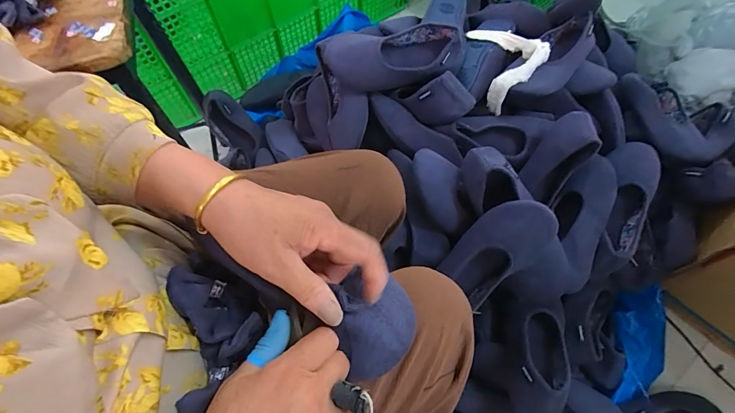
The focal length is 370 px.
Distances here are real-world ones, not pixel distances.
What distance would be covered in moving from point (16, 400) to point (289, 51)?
3.672ft

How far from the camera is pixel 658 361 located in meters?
0.745

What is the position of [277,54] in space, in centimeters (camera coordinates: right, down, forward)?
(-27.0, -45.5, 110.7)

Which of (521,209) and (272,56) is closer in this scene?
(521,209)

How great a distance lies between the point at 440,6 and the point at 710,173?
0.608 m

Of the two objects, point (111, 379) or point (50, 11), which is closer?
point (111, 379)

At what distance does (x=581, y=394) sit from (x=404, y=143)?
0.516m

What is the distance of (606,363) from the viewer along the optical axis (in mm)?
644

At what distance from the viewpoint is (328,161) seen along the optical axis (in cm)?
43.6

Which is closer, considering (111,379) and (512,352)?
(111,379)

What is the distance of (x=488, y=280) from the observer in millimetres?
559

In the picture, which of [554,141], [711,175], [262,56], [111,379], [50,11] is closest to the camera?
[111,379]

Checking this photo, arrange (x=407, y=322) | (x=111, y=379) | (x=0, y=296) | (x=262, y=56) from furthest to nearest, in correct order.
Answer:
(x=262, y=56) > (x=407, y=322) > (x=111, y=379) > (x=0, y=296)

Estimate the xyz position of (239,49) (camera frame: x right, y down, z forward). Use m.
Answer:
(-0.347, -0.426, 1.005)

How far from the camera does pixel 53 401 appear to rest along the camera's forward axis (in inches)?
6.38

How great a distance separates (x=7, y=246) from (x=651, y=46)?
133.4cm

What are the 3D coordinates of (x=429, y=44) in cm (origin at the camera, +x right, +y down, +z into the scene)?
(11.5, -30.2, 68.7)

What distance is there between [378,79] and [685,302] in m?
0.765

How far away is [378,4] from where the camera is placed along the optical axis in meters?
1.199

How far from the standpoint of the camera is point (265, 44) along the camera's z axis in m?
1.047

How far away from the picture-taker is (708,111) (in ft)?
2.776

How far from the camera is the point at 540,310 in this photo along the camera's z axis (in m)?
0.628

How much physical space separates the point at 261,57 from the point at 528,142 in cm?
79.5
